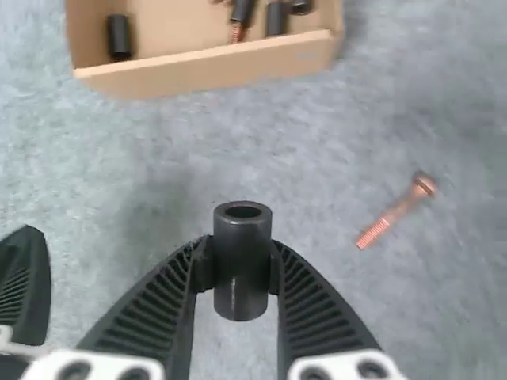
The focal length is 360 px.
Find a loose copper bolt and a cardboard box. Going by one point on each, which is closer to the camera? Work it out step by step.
Loose copper bolt: at (394, 214), depth ≈ 27.6 cm
Cardboard box: at (197, 62), depth ≈ 25.0 cm
Depths: 25.0 < 27.6
Closer: cardboard box
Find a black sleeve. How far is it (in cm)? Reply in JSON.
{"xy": [242, 229], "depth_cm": 11.4}
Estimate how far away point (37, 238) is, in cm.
21.9
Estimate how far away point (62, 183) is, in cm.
32.8
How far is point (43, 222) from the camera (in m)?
0.33
